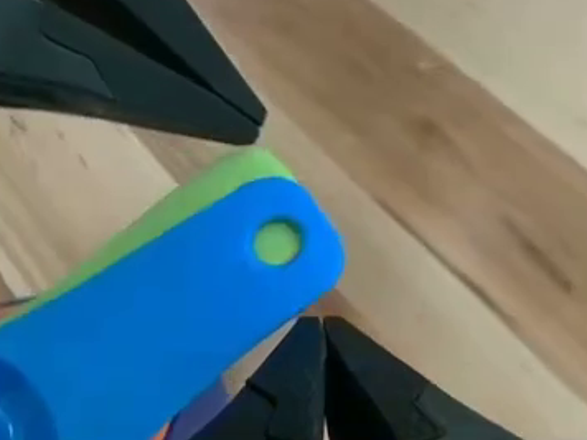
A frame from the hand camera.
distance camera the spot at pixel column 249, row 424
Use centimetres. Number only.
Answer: 6.2
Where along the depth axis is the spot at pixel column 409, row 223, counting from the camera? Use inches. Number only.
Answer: 6.3
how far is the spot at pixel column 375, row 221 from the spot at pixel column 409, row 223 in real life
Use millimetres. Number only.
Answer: 10
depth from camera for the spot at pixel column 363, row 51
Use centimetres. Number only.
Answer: 17.0
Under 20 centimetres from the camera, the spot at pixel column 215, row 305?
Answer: yep
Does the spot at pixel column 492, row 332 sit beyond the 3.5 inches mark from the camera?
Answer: yep
